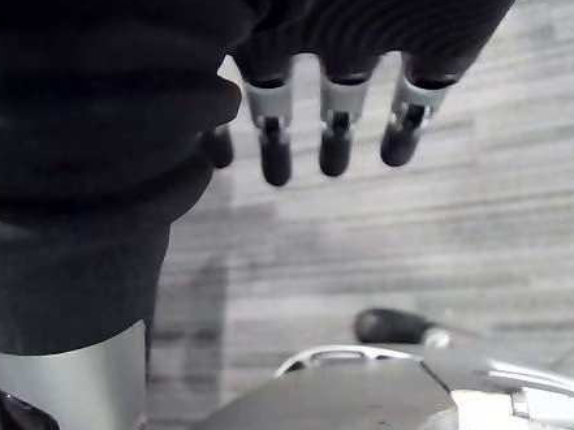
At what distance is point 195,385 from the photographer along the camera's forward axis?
2.061ft

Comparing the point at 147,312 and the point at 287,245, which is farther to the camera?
the point at 287,245

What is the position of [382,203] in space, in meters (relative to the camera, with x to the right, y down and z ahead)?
(0.146, -0.017, 0.597)

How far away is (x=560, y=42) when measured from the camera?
560 millimetres

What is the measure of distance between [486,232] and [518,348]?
0.153 m

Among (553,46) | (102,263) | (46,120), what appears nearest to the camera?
(46,120)

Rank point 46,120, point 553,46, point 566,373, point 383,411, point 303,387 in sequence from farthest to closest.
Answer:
point 553,46, point 566,373, point 303,387, point 383,411, point 46,120

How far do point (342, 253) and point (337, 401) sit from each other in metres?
0.493

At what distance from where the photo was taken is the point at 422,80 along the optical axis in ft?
0.386

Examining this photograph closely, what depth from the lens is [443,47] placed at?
0.302 ft

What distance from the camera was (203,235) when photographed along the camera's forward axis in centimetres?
70.5

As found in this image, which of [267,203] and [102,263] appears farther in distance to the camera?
[267,203]

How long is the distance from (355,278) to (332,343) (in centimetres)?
10.0

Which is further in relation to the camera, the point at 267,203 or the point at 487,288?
the point at 267,203

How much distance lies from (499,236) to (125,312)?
552 millimetres

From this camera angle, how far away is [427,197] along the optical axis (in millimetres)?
574

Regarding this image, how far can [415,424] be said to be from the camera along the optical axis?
8.9 centimetres

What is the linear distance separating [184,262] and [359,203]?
12.75 inches

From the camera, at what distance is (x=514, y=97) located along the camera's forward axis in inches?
22.18

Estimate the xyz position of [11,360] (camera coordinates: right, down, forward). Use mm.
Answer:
(-45, 24, 67)

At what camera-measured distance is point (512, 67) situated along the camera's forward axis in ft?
1.894

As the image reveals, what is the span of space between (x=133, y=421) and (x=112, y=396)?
0.020 metres

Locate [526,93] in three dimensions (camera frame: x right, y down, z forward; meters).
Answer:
(0.350, -0.178, 0.559)
